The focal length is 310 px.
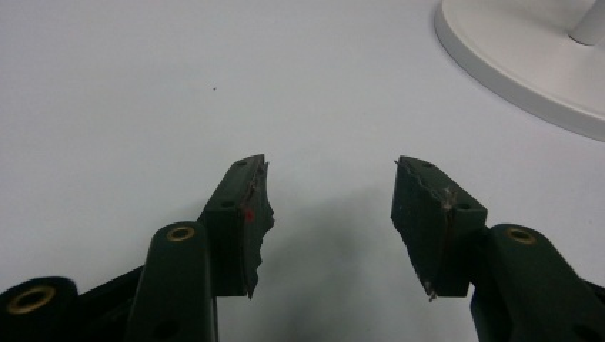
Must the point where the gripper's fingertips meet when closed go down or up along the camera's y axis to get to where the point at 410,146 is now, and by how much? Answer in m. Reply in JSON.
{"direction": "up", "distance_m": 0.019}

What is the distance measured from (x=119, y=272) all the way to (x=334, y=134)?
0.358 feet

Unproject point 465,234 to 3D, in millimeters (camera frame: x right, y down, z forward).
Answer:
(38, 15, 70)

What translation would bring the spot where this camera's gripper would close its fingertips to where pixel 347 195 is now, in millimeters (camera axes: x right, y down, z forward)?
(10, 4, 23)

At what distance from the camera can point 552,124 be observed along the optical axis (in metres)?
0.177

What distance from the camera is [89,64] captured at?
173mm

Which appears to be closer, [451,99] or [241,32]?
[451,99]

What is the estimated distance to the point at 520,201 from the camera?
14.2 centimetres

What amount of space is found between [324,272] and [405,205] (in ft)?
0.140

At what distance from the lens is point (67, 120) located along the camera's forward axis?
0.483 feet

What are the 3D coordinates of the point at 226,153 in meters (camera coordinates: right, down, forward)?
(-0.035, -0.008, 0.143)

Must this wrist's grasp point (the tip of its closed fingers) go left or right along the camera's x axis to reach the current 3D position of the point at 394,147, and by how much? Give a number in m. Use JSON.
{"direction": "right", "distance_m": 0.036}

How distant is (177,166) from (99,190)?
3.2 centimetres

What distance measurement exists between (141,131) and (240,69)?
0.068 m

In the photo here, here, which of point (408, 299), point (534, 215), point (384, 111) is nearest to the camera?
point (408, 299)

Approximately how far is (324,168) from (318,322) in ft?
0.216

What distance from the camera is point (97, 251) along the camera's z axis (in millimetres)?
111

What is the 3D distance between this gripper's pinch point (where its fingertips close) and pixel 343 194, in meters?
0.024

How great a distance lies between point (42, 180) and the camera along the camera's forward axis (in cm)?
12.6

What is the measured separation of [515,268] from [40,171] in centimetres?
16.6

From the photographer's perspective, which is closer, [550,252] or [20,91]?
[550,252]

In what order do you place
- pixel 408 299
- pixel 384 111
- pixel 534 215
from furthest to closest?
pixel 384 111 > pixel 534 215 > pixel 408 299

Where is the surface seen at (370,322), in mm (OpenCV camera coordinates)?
(23, 52, 104)

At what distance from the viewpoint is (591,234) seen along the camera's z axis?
0.438ft

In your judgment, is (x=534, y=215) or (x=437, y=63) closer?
(x=534, y=215)

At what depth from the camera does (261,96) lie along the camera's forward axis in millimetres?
170

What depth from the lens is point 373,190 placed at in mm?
138
